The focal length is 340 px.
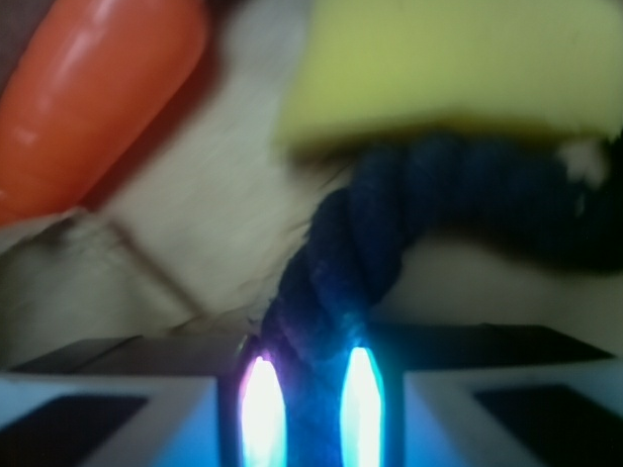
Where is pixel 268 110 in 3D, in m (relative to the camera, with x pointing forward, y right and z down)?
(0.080, -0.010, -0.030)

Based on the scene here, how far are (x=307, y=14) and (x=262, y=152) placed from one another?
36 mm

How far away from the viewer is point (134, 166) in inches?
3.21

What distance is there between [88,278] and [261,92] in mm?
64

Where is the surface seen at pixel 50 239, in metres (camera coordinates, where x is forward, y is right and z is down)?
(0.078, -0.066, 0.001)

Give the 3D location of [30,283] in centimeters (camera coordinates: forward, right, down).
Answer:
(7.7, -7.1, 1.3)

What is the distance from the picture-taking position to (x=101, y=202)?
8.2 centimetres

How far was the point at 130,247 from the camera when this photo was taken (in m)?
0.08

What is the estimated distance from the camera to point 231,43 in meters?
0.08

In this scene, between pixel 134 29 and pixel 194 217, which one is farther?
pixel 194 217

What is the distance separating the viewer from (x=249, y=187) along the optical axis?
8.1 cm

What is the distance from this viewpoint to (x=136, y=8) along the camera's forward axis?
0.06 m

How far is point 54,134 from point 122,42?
0.95 inches

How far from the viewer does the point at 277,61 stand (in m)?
0.08

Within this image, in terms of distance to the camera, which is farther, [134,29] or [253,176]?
[253,176]

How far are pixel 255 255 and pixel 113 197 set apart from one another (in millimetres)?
40

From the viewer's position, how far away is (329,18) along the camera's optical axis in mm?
81

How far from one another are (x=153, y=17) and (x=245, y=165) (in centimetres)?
3.5

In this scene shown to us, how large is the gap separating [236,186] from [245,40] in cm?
3.7

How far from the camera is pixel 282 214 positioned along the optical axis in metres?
0.08
